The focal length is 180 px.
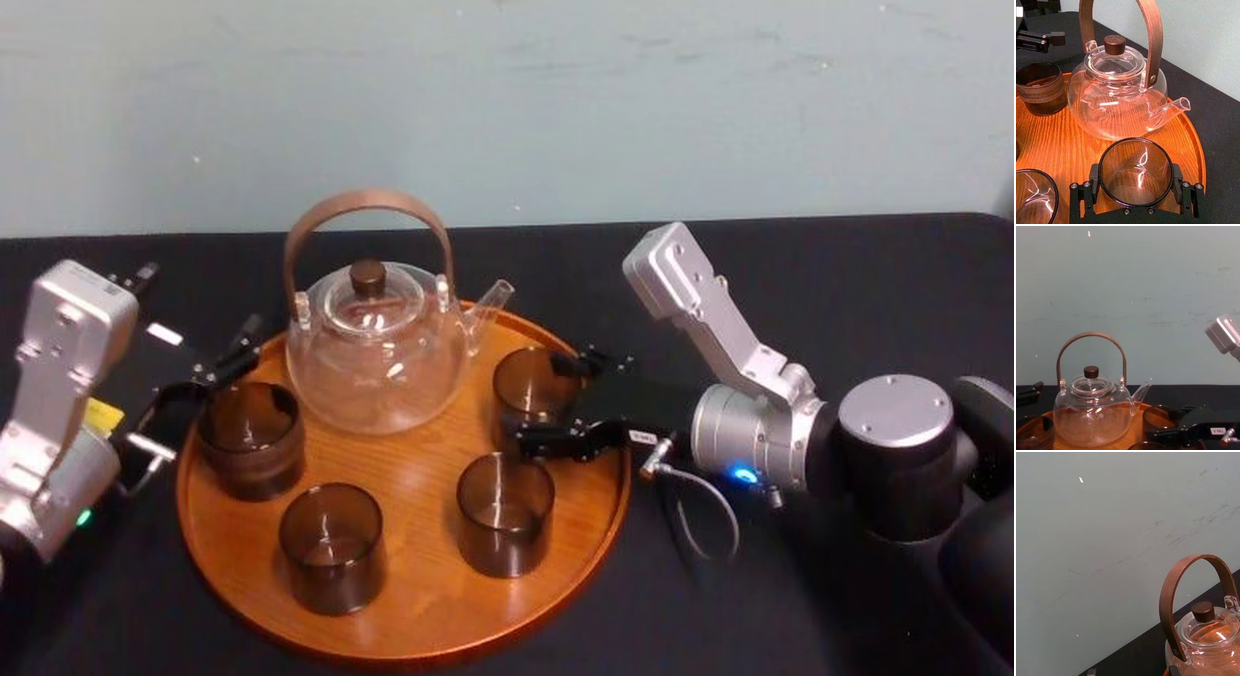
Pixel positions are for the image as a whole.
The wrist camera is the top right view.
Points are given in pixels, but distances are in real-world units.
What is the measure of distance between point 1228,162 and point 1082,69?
0.757ft

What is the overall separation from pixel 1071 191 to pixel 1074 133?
0.434 ft

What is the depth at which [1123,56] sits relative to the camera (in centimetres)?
23.1

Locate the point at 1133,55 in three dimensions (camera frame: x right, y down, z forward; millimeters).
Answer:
(7, -73, 238)

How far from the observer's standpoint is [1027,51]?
0.471 m

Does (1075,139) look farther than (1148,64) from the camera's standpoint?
Yes

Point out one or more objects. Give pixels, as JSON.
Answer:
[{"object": "glass", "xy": [1136, 163]}]

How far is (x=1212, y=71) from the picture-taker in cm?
36.3

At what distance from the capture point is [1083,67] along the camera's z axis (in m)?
0.250

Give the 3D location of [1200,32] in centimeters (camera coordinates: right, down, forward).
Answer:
(13.8, -15.0, 34.8)

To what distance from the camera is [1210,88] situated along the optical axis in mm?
362

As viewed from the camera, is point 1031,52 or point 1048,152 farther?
point 1031,52

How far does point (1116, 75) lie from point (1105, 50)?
0.126ft

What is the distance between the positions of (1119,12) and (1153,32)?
1.402 feet

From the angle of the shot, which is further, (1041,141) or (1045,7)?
(1045,7)

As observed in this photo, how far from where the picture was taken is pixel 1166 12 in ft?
1.290

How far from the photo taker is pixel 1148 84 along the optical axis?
20.7cm

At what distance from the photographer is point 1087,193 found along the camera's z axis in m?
0.146
